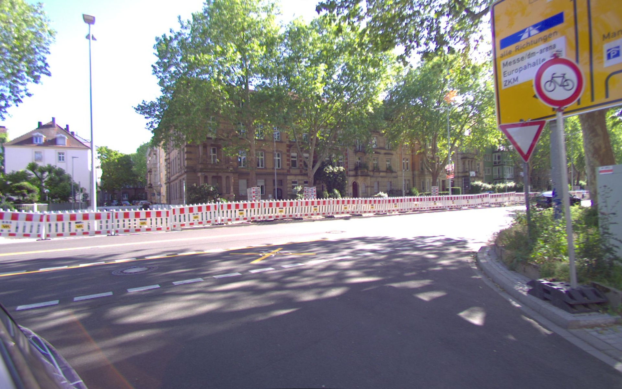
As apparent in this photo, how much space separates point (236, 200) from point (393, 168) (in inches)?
1167

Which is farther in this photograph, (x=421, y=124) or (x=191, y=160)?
(x=421, y=124)

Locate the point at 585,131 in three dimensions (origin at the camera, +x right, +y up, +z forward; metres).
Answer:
(8.03, 1.72, 9.31)

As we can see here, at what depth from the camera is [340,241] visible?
10397mm

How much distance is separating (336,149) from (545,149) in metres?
39.7

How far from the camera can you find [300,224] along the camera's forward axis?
1702cm

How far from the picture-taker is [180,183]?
128ft

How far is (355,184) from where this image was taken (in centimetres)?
5179

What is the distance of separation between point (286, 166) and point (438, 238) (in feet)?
116

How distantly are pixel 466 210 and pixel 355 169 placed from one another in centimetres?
2593

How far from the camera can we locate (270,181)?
43.2 metres

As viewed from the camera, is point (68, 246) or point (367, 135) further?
point (367, 135)

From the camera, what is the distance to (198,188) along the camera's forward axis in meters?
36.9

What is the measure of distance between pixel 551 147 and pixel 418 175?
23.6 meters

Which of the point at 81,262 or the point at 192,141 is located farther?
the point at 192,141

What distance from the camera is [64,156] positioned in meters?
58.8

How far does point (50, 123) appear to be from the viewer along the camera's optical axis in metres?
61.0

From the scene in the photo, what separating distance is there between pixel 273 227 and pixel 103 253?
801 centimetres

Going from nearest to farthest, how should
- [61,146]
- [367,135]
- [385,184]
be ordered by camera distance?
[367,135], [385,184], [61,146]

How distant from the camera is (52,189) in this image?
38.5 metres

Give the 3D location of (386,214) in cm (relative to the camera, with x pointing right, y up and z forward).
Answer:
(535, -138, 2161)

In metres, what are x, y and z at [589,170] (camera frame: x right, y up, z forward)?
(8.12, 0.65, 9.27)

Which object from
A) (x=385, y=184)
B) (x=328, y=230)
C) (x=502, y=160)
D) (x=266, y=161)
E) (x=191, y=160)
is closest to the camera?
(x=328, y=230)
